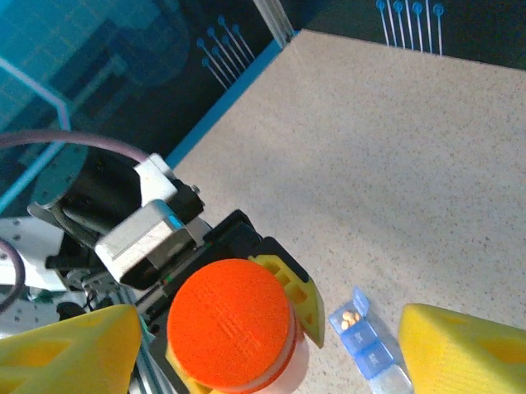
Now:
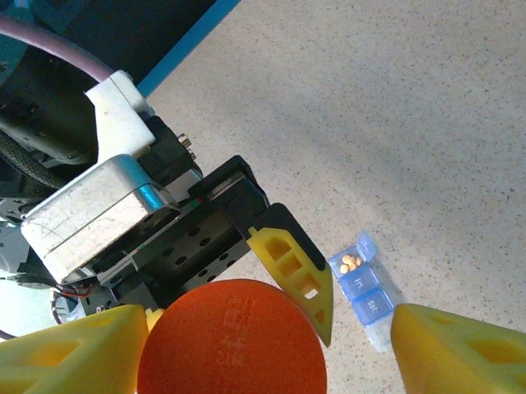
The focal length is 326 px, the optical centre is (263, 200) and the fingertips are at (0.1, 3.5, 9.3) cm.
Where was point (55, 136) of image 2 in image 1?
[104, 216]
